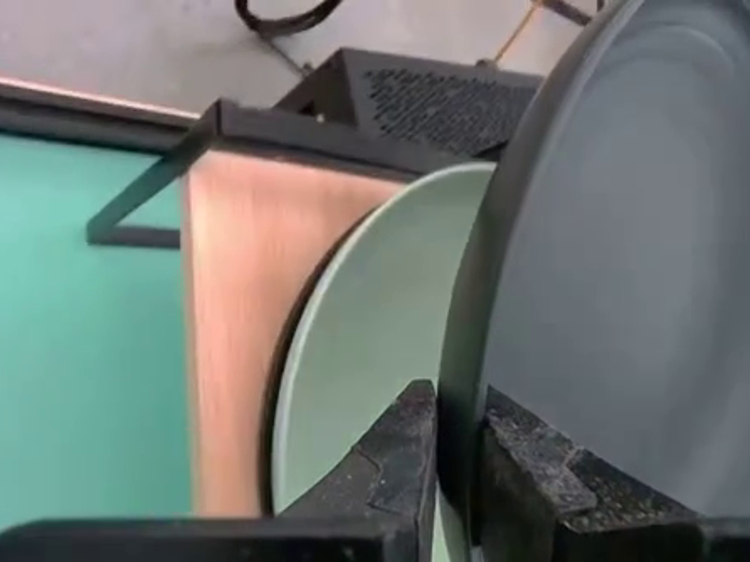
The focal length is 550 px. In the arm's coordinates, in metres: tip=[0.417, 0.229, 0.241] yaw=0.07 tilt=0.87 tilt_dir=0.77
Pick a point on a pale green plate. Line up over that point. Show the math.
Pale green plate: pixel (360, 337)
Spot straight below the gripper: (252, 401)
Gap right in the picture ~ 0.040 m
Gap up in the picture ~ 0.023 m
Picture right, in the arm's axes = (cos(yaw), sin(yaw)) = (cos(0.07), sin(0.07)) = (0.998, 0.070)
Picture up, in the arm's axes = (-sin(yaw), cos(yaw)) = (-0.070, 0.998)
Move = gap right * picture right + gap up * picture up = 0.040 * (0.998, 0.070) + 0.023 * (-0.070, 0.998) = (0.038, 0.026) m
Target = tip + move = (0.417, 0.229) + (0.038, 0.026) = (0.455, 0.255) m
Distance to move = sqrt(0.038**2 + 0.026**2) = 0.046 m
Lined up already (within 0.02 m)? 0.046 >= 0.02, so no
